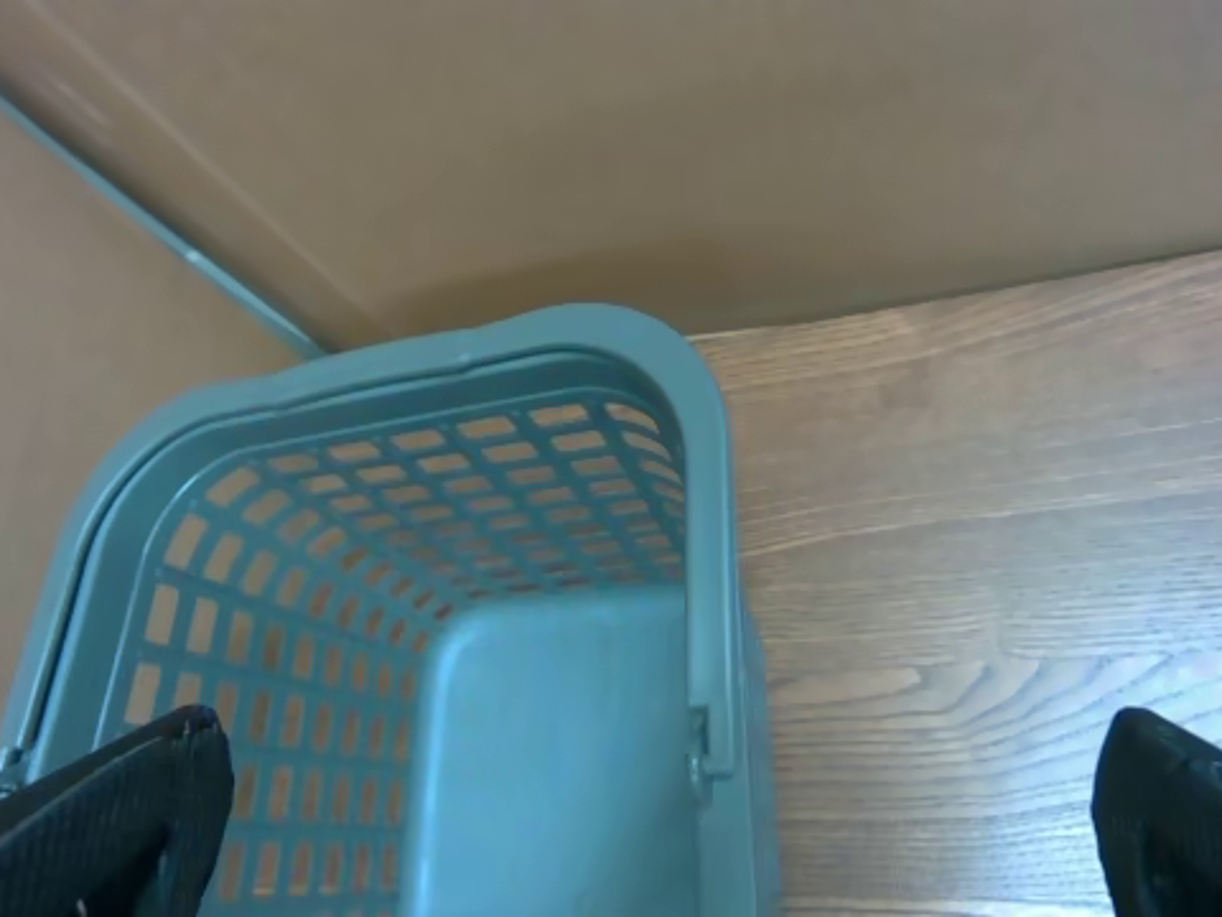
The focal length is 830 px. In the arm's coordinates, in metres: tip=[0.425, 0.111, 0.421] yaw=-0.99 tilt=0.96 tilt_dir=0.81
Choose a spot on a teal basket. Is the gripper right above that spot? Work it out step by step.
Teal basket: at (398, 546)
Spot straight below the gripper: (875, 849)
Offset right in the image ≈ -0.249 m
Offset up in the image ≈ 0.161 m
Image right, in the arm's axes = (cos(yaw), sin(yaw)) = (cos(-0.99), sin(-0.99)) = (0.549, -0.836)
Image up, in the arm's axes = (-sin(yaw), cos(yaw)) = (0.836, 0.549)
Move = offset right * image right + offset up * image up = -0.249 * (0.549, -0.836) + 0.161 * (0.836, 0.549) = (-0.002, 0.297) m
Target = tip + move = (0.425, 0.111) + (-0.002, 0.297) = (0.423, 0.408) m
Length of the move = sqrt((-0.002)^2 + 0.297^2) = 0.297 m
Lined up (within 0.02 m)? 0.297 >= 0.02, so no
